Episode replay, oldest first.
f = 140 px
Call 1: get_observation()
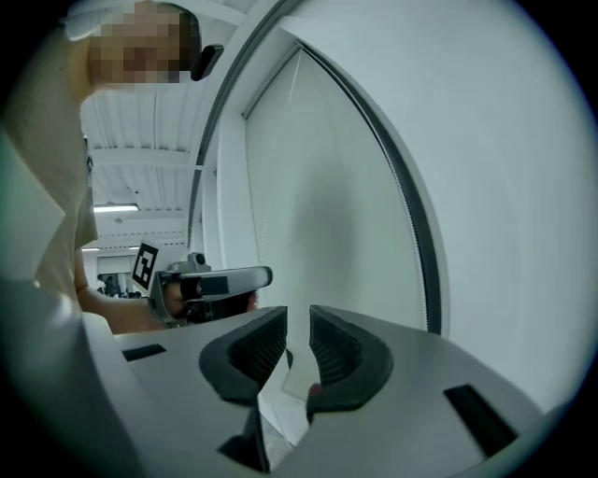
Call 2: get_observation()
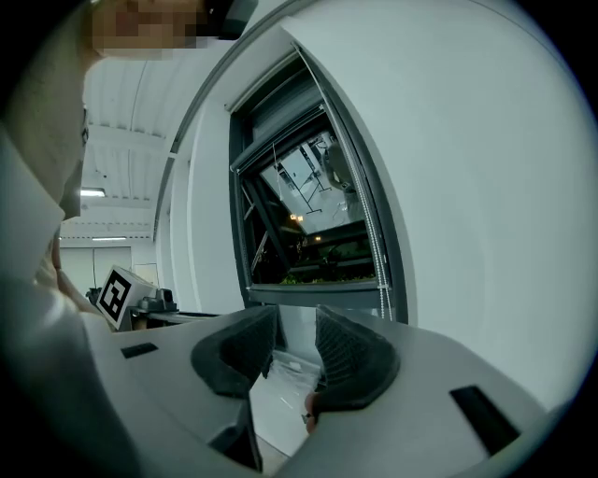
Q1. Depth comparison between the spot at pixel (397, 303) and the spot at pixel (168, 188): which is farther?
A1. The spot at pixel (168, 188) is deeper.

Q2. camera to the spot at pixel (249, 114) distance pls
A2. Somewhere near 1.027 m.

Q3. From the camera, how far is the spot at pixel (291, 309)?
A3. Maybe 0.864 m.

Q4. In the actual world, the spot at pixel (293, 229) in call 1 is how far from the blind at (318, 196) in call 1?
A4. Roughly 0.159 m.

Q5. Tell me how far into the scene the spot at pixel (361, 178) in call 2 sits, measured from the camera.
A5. It's roughly 0.398 m from the lens.

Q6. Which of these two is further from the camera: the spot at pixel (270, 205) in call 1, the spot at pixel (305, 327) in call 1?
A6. The more distant is the spot at pixel (270, 205) in call 1.

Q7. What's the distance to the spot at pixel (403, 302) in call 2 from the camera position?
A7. Maybe 0.326 m.

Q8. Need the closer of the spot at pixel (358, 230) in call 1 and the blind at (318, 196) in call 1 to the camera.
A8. Pretty sure it's the spot at pixel (358, 230) in call 1.

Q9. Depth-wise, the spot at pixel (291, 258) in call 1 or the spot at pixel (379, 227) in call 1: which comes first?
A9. I'd say the spot at pixel (379, 227) in call 1.

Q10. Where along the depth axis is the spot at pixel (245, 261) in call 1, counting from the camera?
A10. It's 0.744 m away.

